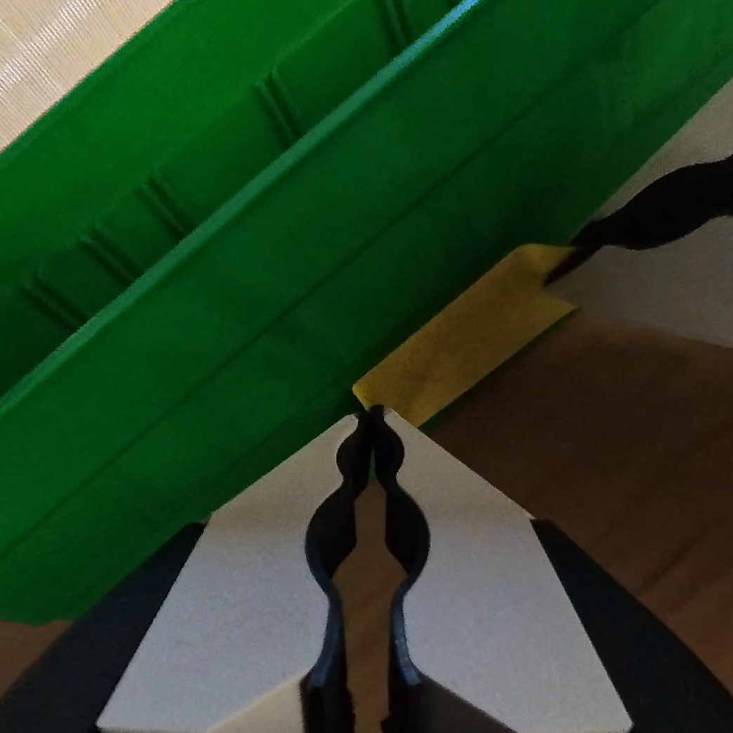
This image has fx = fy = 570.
depth at the spot at (50, 123) ... 0.170 m.
camera-to-spot at (483, 611) distance ... 0.074 m.
foreground pick, the spot at (505, 417) vs the spot at (296, 362) ... The spot at (296, 362).
